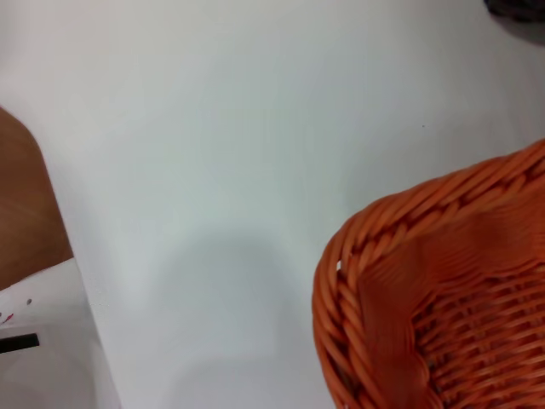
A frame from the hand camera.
**the depth at pixel (x=240, y=130) (cm)? Digits only.**
27.0

**what depth is pixel (x=113, y=314) at
I need it in cm. Digits only.**
26.8

**For this image, determine the depth of pixel (x=138, y=86). I need it in cm. Digits only.**
28.4

**So how far is pixel (x=240, y=130) from pixel (x=194, y=212) (cm)? Digits only.**
4.9

**Please give distance of pixel (x=243, y=133) from pixel (x=113, y=314). I need it in cm. Digits only.**
11.6

**Is pixel (x=199, y=167) more distant from the camera than 47 cm?**
No.

**How far does the camera sit from pixel (x=243, y=133) (cm)? Digits only.**
26.9

